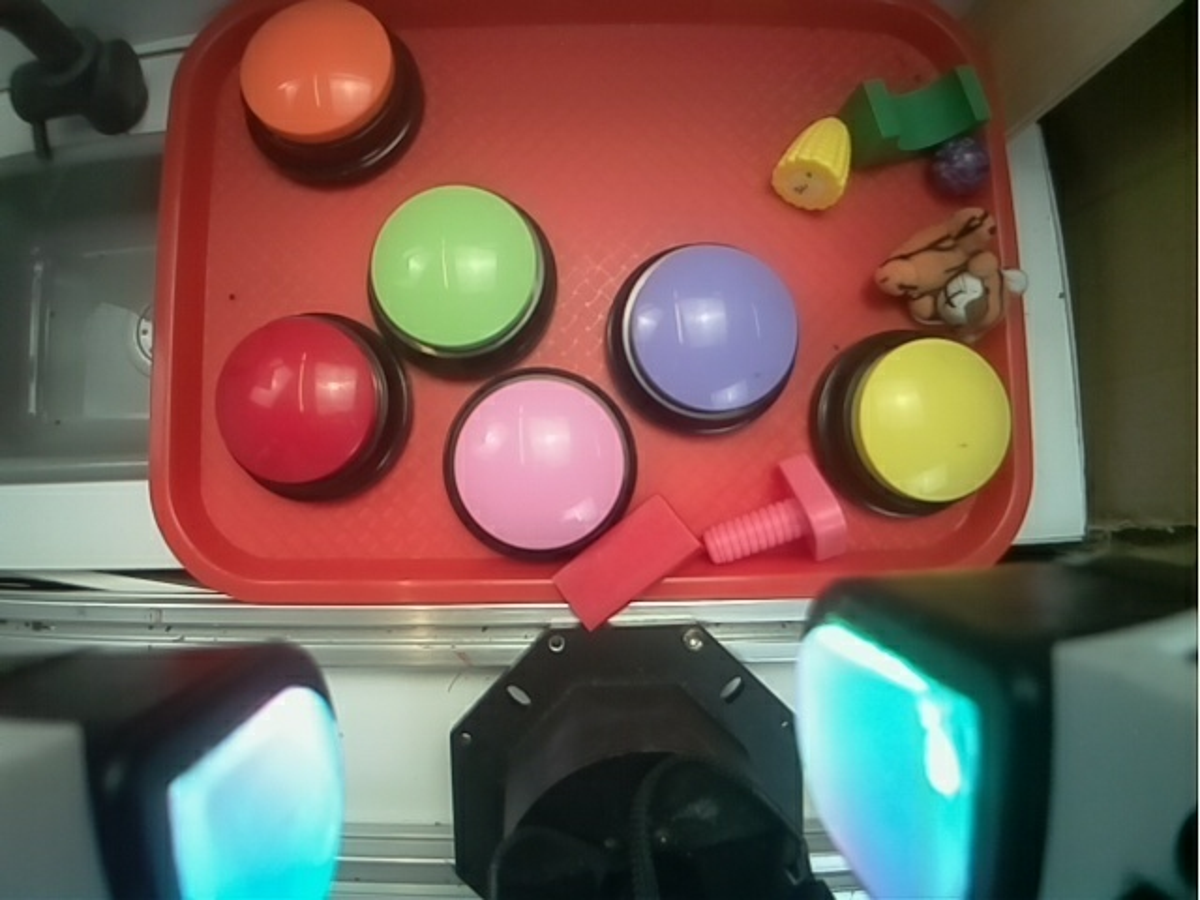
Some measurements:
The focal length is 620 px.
Tell me the width of the small yellow ridged cylinder seen at [810, 164] in the real world. Measure in centimetres. Just the number.
Answer: 4.1
Pick the farther one: the yellow button seen at [929, 419] or the red tray seen at [619, 132].
Answer: red tray
Estimate the real-world distance between the yellow button seen at [929, 419] and the red tray seen at [619, 132]. Measure in centimetres. Just the number.
Answer: 19.4
